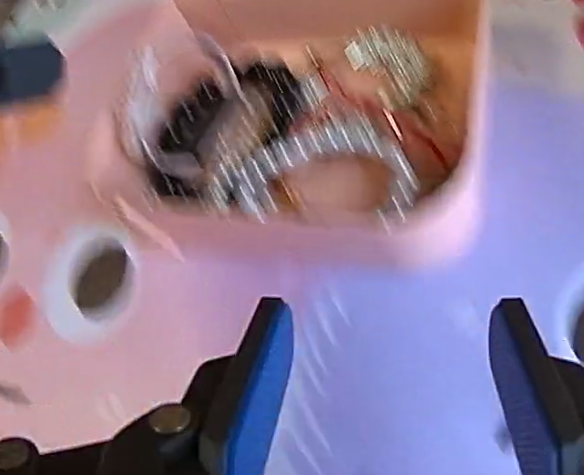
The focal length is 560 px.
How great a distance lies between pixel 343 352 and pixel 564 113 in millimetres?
147

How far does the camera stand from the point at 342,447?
21.0cm

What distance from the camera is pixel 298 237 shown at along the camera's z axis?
218 mm

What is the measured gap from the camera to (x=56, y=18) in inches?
17.00

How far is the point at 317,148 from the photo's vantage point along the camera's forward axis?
9.87 inches

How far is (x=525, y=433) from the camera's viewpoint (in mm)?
84

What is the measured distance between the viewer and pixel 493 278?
21.4 cm

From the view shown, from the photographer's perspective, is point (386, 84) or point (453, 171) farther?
point (386, 84)

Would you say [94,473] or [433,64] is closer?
[94,473]

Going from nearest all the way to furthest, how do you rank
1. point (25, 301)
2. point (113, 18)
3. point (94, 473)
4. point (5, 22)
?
point (94, 473) < point (25, 301) < point (113, 18) < point (5, 22)

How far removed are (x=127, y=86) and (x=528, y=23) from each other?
0.214m

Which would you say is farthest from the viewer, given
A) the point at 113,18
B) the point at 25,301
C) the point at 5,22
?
the point at 5,22

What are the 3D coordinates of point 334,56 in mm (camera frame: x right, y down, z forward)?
(21, -96, 285)

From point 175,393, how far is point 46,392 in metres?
0.085

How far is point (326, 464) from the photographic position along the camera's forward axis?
8.23 inches

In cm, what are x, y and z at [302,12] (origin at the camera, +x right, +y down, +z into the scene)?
(0.3, -11.7, 27.5)

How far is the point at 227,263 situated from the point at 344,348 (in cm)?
7.2

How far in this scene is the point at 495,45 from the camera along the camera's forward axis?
0.849ft

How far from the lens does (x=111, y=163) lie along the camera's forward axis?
0.873ft

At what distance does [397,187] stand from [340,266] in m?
0.042

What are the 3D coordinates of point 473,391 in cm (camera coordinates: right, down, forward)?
(6.7, 6.0, 19.9)

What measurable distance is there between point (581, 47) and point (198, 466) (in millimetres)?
260
